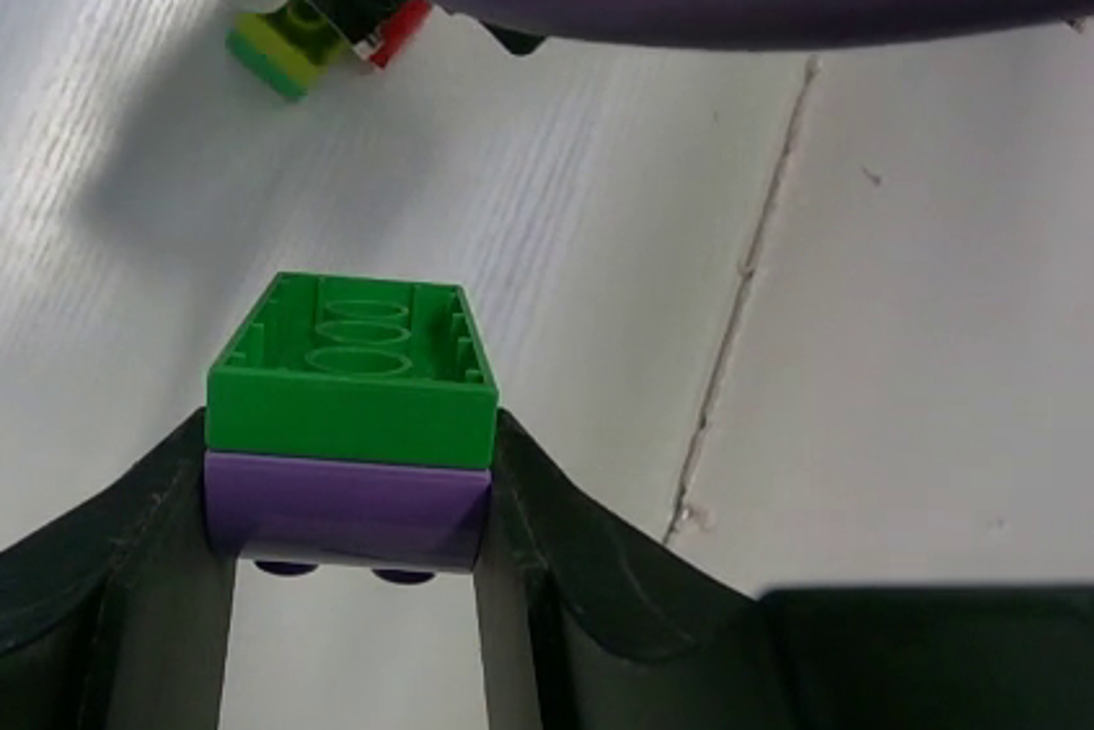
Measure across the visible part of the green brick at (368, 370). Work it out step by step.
Actual size ≈ 3.1 cm
Edges: (219, 360), (493, 379)
Size in pixels = √((493 − 219)² + (379 − 360)²) = 275 px
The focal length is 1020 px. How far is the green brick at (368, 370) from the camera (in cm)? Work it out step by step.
Distance from the camera = focal length × actual size / size in pixels = 1020 × 3.1 / 275 = 11.5 cm
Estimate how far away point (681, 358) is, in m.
0.395
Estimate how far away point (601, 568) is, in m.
0.086
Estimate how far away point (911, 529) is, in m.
0.417
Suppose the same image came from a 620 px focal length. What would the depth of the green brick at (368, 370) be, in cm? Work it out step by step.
Distance from the camera = focal length × actual size / size in pixels = 620 × 3.1 / 275 = 7.0 cm
